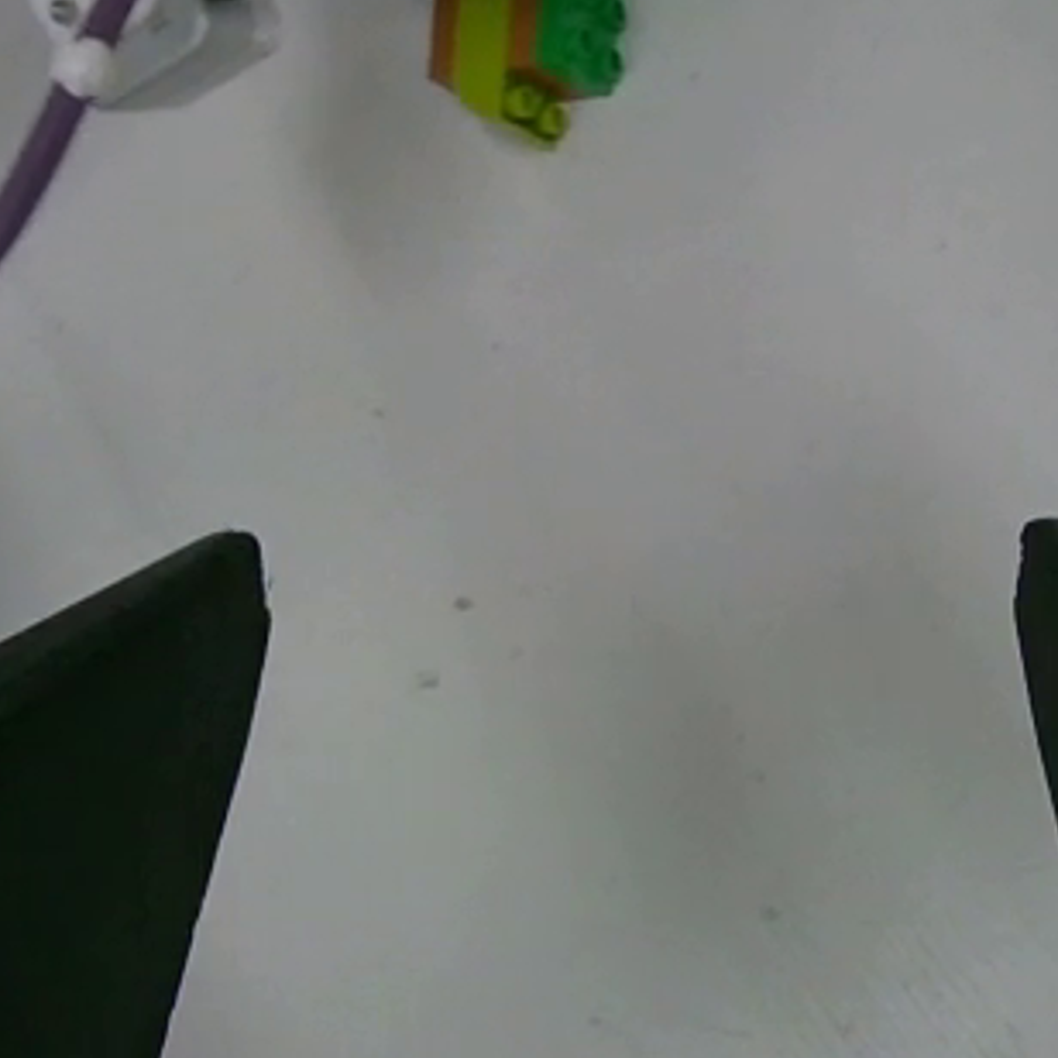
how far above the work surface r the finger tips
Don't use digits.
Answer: two hundred twelve millimetres
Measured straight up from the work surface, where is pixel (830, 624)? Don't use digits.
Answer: zero millimetres
